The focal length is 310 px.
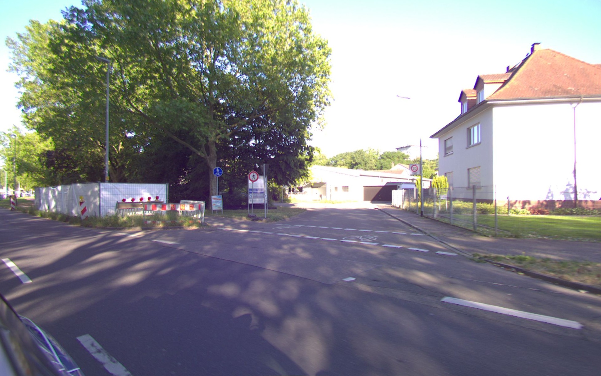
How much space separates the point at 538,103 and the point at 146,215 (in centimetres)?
2366

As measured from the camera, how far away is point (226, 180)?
2516 cm

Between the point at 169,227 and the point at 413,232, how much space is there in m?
10.1

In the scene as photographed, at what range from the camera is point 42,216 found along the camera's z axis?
21.7 meters

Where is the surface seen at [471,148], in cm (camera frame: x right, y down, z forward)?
(1322, -280, 2354)

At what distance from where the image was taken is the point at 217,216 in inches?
747

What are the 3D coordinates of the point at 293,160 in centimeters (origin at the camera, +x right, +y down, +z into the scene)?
(-17, -205, 2543)

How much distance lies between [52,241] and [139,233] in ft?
9.01

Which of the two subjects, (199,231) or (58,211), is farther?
(58,211)

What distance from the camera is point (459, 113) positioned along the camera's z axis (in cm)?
2840

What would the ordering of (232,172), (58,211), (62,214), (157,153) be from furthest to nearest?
1. (157,153)
2. (232,172)
3. (58,211)
4. (62,214)

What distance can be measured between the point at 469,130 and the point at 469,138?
0.68 meters

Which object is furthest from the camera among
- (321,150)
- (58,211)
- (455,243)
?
(321,150)

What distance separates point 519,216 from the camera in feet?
50.5

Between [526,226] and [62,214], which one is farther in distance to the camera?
[62,214]

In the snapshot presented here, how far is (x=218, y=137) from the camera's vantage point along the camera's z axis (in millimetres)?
22688

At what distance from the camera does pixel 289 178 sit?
90.9 feet

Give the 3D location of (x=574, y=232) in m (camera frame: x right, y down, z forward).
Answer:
(7.94, 1.28, 8.90)

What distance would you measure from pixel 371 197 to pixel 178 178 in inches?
947

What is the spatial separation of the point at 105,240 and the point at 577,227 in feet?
50.1

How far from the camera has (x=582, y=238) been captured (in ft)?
26.4

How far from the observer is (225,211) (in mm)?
23070

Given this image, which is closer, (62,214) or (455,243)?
(455,243)
